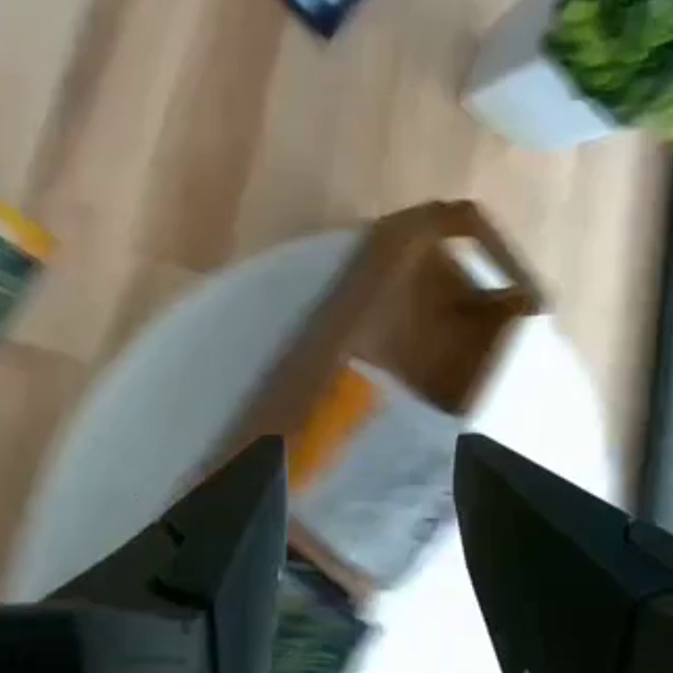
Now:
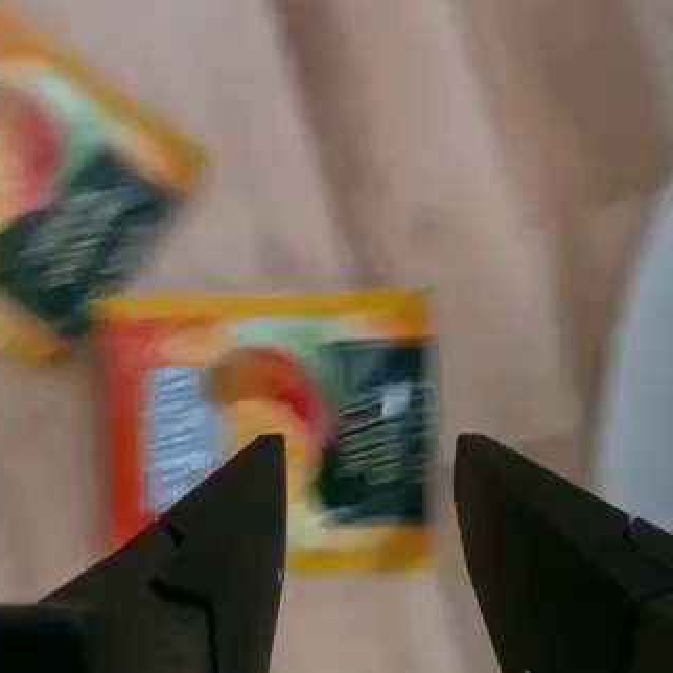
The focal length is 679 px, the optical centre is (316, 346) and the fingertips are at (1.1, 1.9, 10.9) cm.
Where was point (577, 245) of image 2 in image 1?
[152, 274]
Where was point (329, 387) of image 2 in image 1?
out of view
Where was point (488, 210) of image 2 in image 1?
[117, 226]
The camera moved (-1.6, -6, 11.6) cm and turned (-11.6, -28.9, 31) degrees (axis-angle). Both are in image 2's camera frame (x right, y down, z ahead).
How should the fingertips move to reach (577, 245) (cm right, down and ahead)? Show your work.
In image 1: (152, 274)
Lens distortion: small
Without the rotation = (152, 274) rotated by (11.6, 28.9, -31) degrees = (433, 140)
Disparity in x = 433 - 577 = -144 px
Pixels from centre = 433 - 316 = 117 px
Depth = (focal length * move right - pixels from centre * move ahead) / disparity = (679 * (-1.6) - 117 * 11.6) / (-144) = (-1086.4 - 1357.2) / (-144) = -2443.6 / (-144) = 17.0 cm
Right of the camera = (x - centre x) * depth / focal length = (577 - 316) * 17.0 / 679 = 6.5 cm
Down from the camera = (y - centre y) * depth / focal length = (245 - 346) * 17.0 / 679 = -2.5 cm
From the fingertips = (right, down, depth) - fingertips = (6.5, -2.5, 17.0) - (1.1, 1.9, 10.9) = (5.4, -4.4, 6.1) cm
Between the fingers? no
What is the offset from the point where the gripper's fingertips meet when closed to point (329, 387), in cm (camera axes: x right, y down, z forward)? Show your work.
In image 1: out of view, so can't triangulate
Estimated depth ~ 16.2 cm
Right of the camera = (x - centre x) * depth / focal length = (329 - 316) * 16.2 / 679 = 0.3 cm
Down from the camera = (y - centre y) * depth / focal length = (387 - 346) * 16.2 / 679 = 1.0 cm
From the fingertips = (right, down, depth) - fingertips = (0.3, 1.0, 16.2) - (1.1, 1.9, 10.9) = (-0.8, -0.9, 5.3) cm
Between the fingers? no
